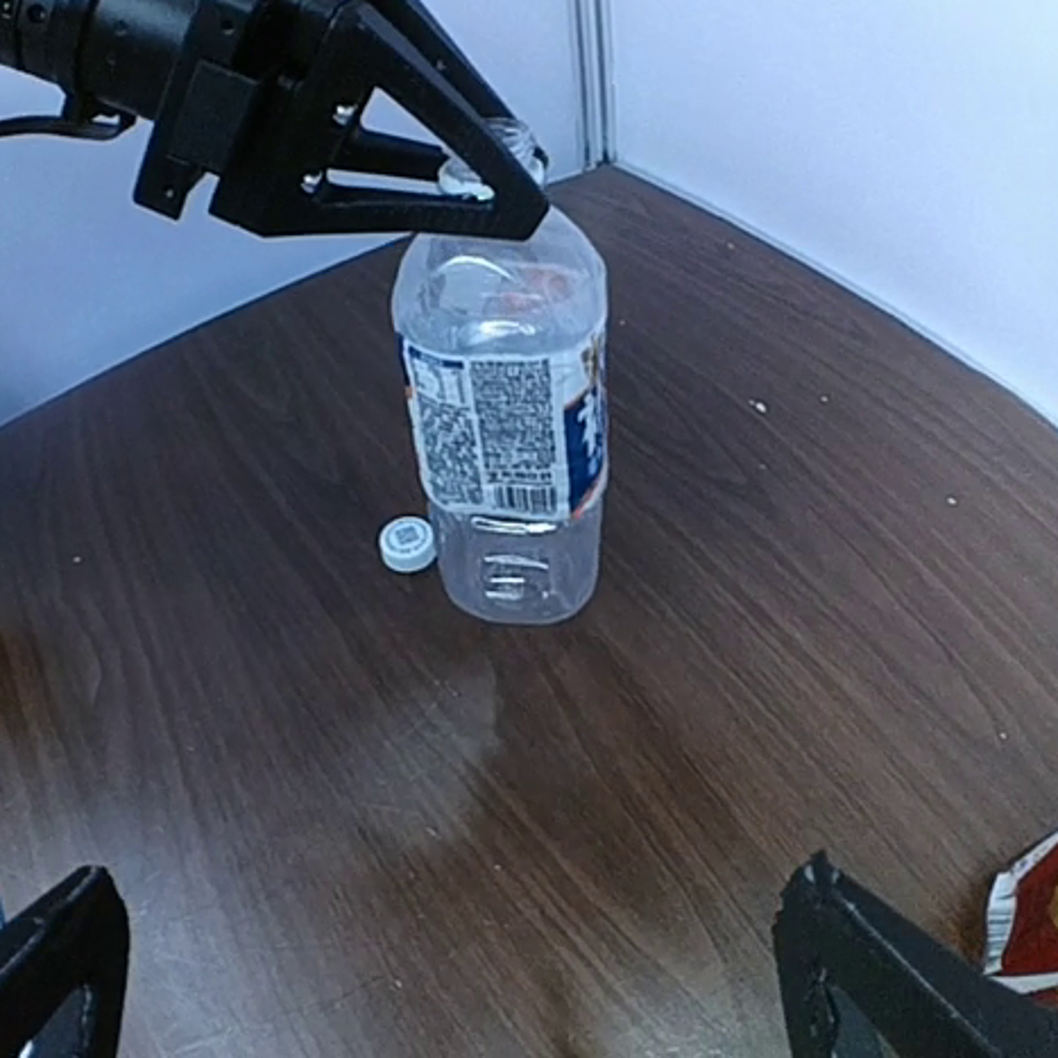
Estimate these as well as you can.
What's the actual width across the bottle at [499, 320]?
~63 millimeters.
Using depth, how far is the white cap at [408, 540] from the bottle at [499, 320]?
~213 millimeters.
